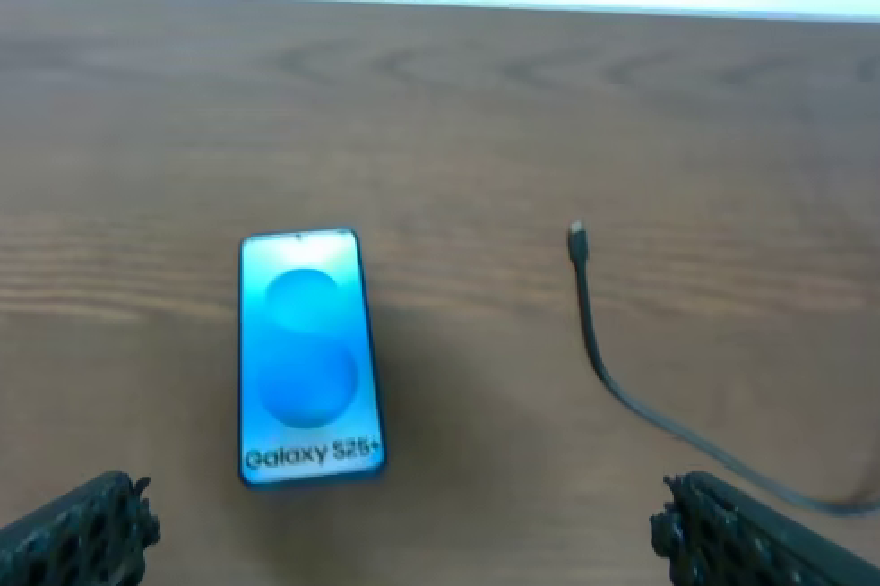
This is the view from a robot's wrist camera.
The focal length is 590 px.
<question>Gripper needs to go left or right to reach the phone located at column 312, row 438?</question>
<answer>Left</answer>
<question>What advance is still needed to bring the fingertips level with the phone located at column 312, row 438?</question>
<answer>0.167 m</answer>
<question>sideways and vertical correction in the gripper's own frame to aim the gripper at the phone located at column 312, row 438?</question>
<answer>0.044 m to the left, 0.122 m down</answer>
